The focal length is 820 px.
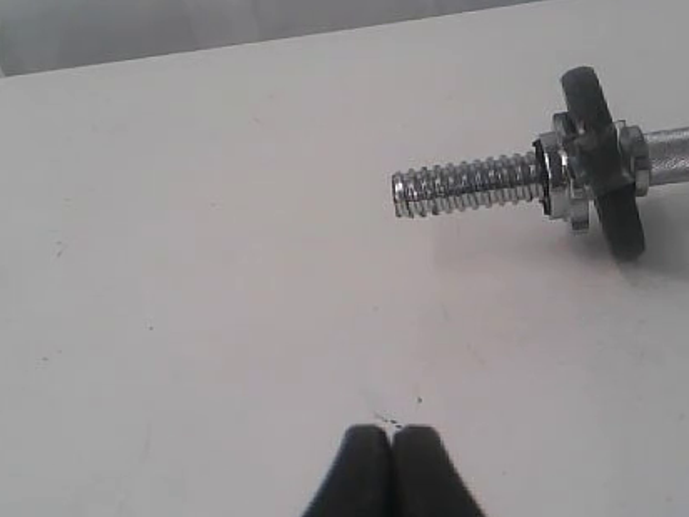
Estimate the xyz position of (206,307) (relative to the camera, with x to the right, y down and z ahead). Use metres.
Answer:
(-0.070, 0.025, 0.416)

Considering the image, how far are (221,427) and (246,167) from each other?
0.238 m

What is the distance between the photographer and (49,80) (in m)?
0.747

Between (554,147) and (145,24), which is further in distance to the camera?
(145,24)

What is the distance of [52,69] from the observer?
0.822 m

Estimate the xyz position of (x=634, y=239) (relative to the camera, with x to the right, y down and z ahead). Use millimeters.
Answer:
(127, -8, 356)

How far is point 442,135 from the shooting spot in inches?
20.64

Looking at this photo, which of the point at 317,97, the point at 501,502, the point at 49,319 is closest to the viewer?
the point at 501,502

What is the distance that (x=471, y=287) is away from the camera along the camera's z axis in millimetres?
390

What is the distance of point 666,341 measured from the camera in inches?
13.23

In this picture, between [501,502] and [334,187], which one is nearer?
[501,502]

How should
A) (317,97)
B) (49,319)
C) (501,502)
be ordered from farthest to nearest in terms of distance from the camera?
1. (317,97)
2. (49,319)
3. (501,502)

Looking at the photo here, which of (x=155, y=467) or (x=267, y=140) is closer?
(x=155, y=467)

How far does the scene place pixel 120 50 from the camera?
80.5 cm

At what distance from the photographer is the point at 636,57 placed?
0.561 m

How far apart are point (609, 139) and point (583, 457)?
13.4 cm

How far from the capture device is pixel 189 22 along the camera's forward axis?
78.2 cm

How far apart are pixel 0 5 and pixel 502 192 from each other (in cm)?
59.7

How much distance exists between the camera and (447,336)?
14.33 inches

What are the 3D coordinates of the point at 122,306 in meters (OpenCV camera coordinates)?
(-0.115, 0.025, 0.431)

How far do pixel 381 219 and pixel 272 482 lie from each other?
18.7 centimetres

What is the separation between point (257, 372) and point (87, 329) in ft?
0.345

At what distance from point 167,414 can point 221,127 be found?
29.3 cm
